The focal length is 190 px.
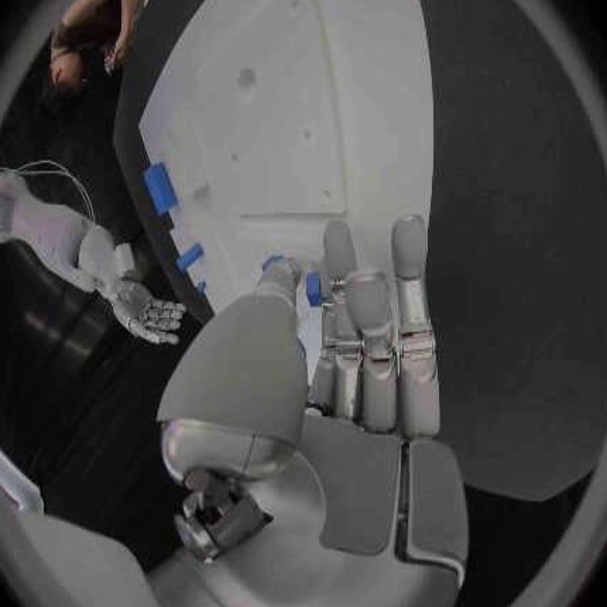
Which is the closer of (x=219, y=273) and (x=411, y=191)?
(x=411, y=191)

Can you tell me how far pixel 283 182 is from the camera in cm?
12.0

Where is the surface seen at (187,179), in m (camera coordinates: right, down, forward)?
(-0.119, -0.102, 0.158)

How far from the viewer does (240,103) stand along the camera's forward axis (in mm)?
100

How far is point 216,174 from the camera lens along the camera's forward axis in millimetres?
157

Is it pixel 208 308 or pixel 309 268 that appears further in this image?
pixel 208 308

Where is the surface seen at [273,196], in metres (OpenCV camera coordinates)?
(-0.022, -0.063, 0.131)

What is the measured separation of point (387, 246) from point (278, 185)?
0.08 metres

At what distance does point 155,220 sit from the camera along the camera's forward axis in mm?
379

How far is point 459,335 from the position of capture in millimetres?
111

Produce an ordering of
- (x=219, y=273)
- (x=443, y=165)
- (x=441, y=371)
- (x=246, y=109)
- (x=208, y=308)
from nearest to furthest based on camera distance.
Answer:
(x=443, y=165), (x=246, y=109), (x=441, y=371), (x=219, y=273), (x=208, y=308)

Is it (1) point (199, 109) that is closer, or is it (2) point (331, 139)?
(2) point (331, 139)

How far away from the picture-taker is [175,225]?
0.29 metres

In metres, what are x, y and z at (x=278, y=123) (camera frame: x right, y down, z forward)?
(-0.015, -0.089, 0.097)

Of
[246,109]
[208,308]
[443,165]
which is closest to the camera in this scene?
[443,165]

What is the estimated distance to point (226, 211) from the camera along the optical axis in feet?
0.59

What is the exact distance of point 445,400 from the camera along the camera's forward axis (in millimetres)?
149

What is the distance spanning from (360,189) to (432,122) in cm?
5.1

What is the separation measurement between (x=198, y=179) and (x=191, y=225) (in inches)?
3.94

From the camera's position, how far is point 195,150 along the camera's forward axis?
150 mm

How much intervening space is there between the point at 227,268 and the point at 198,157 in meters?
0.12

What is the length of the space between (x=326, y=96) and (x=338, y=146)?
0.02 meters

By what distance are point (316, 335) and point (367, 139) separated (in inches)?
6.04
